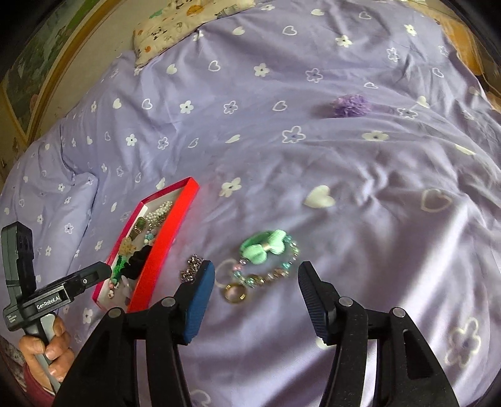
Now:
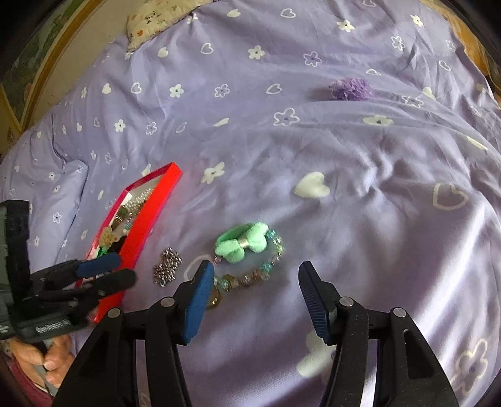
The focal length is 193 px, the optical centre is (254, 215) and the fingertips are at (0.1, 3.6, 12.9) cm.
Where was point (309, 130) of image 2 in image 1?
[315, 148]
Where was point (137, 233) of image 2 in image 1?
[161, 243]
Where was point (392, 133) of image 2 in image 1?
[387, 148]
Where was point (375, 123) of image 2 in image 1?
[372, 139]
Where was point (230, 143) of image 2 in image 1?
[245, 160]
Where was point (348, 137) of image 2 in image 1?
[349, 154]
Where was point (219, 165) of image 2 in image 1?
[235, 180]
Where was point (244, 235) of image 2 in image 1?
[266, 241]
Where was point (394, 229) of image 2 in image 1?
[388, 231]
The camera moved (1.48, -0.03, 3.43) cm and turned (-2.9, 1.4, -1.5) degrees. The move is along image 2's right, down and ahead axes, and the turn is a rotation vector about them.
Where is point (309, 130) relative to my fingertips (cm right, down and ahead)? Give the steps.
Match in image 1: (315, 148)
Lens distortion: too large to triangulate
Depth ≈ 23.2 cm
Right of the camera ≈ 7.4 cm
Down from the camera ≈ -11.2 cm
From the fingertips = (right, down, depth) - fingertips = (7.4, -11.2, 23.2) - (0.1, 3.6, 12.9) = (7.3, -14.8, 10.3) cm
Between the fingers? no
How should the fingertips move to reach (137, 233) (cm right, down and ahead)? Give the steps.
Match in image 1: (161, 243)
Lens distortion: too large to triangulate
Depth ≈ 23.2 cm
Right of the camera ≈ -16.2 cm
Down from the camera ≈ 2.5 cm
From the fingertips = (right, down, depth) - fingertips = (-16.2, 2.5, 23.2) - (0.1, 3.6, 12.9) = (-16.3, -1.1, 10.3) cm
Between the fingers? no
